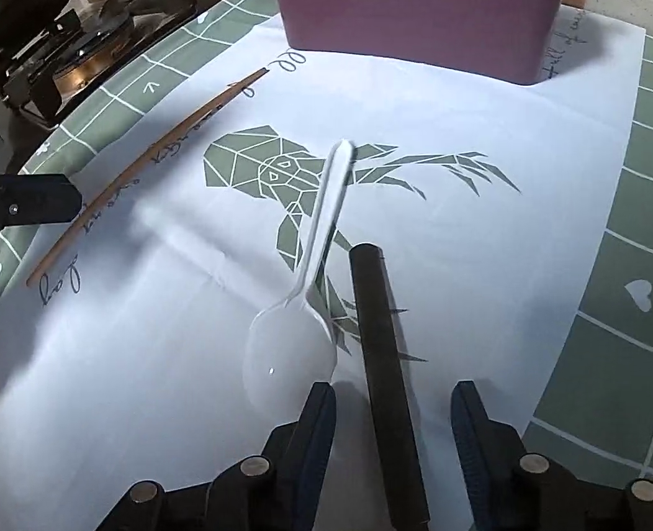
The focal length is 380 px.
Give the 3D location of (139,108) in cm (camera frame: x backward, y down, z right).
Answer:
(-25.3, -12.1, -14.8)

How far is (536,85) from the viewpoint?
191 mm

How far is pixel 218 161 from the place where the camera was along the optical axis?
0.201 meters

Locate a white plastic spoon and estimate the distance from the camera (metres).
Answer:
[304,295], 0.147 metres

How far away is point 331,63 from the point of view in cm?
23.2

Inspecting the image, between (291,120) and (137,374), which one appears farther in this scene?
(291,120)

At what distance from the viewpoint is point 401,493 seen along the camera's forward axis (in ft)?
0.332

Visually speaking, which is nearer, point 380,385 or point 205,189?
point 380,385

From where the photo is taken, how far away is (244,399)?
13.2 centimetres

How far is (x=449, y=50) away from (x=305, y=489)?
230 mm

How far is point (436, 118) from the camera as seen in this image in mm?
188

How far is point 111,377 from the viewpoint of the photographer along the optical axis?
14.7 cm

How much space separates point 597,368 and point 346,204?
0.407 ft

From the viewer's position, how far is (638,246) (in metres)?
0.126

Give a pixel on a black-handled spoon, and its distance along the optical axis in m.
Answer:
(391, 407), 0.116 m

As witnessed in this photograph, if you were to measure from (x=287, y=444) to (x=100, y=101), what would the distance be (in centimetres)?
31.4

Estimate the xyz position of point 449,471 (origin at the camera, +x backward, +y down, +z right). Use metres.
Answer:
(-0.106, 0.066, 0.038)

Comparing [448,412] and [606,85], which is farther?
[606,85]

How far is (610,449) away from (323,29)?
0.277m
